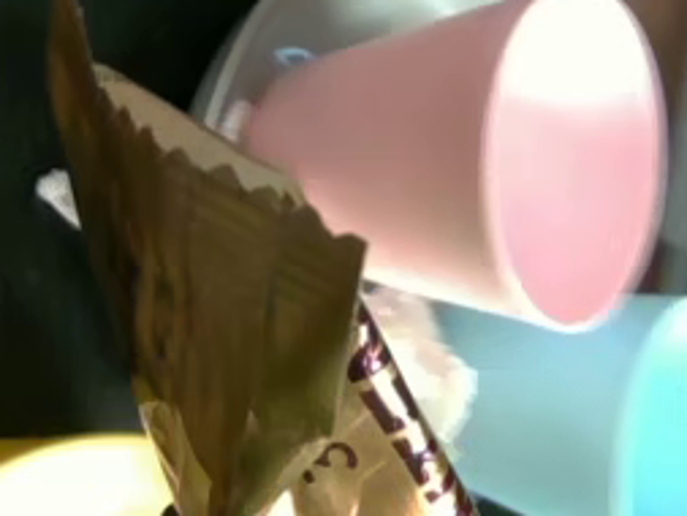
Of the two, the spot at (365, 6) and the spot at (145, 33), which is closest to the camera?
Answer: the spot at (145, 33)
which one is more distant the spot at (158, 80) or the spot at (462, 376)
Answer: the spot at (462, 376)
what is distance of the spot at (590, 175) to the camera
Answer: 22.6 cm
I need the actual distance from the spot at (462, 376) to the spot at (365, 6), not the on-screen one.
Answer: 11.0 cm
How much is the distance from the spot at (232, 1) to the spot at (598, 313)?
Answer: 12.4 cm
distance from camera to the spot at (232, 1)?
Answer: 23.8 cm
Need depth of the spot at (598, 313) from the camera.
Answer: 21.7 cm
